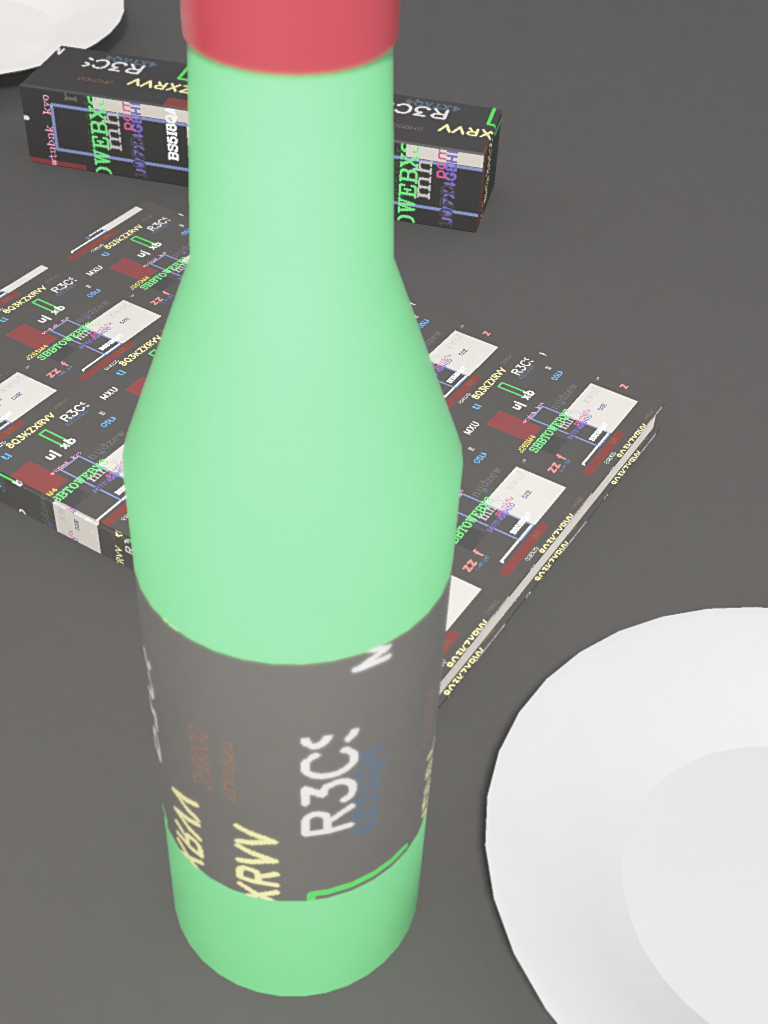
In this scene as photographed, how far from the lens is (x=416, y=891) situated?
12.52 inches

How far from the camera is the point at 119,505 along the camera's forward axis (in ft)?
1.345

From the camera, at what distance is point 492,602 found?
0.386m

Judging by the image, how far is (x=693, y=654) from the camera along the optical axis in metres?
0.369

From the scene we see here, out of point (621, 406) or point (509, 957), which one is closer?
point (509, 957)

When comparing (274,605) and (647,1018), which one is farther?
(647,1018)

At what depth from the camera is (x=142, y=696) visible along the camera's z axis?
372 mm

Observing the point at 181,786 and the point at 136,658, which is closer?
the point at 181,786

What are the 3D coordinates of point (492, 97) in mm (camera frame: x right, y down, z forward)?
(53, -204, 659)

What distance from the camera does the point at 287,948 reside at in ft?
0.964

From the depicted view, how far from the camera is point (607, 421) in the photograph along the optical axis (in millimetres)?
451

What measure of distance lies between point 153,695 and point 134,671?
0.390 feet

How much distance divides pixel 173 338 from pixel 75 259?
0.318 meters

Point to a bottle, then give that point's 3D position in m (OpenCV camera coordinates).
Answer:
(292,508), at (-0.014, -0.001, 0.211)

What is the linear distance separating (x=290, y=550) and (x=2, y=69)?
49.2cm

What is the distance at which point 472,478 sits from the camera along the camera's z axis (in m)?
0.426

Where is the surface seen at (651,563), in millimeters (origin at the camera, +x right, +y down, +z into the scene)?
(84, 16, 419)

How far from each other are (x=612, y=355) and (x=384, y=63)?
329 mm
